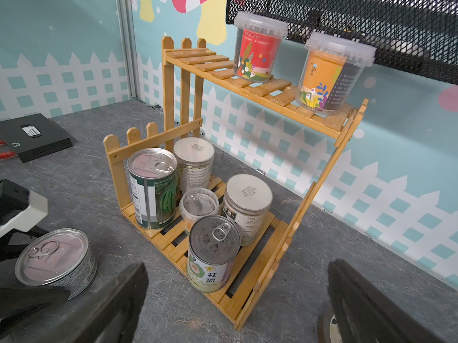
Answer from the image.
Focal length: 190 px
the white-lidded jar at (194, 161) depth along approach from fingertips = 27.9 cm.
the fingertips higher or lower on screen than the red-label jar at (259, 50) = Lower.
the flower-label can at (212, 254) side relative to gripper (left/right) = Left.
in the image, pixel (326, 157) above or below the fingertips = Above.
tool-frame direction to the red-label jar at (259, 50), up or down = Up.
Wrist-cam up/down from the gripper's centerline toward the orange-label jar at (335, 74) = Up.
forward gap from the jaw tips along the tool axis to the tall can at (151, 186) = 19.1 cm.
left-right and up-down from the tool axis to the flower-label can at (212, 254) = Left by 3.5 cm and down by 12.9 cm.
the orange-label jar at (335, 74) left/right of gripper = Right.
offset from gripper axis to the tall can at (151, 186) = Left by 13.3 cm and down by 6.9 cm.
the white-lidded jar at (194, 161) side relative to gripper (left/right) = Left.
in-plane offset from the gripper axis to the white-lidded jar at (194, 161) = Left by 8.4 cm and down by 7.0 cm.
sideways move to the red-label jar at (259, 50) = Right by 2.6 cm.
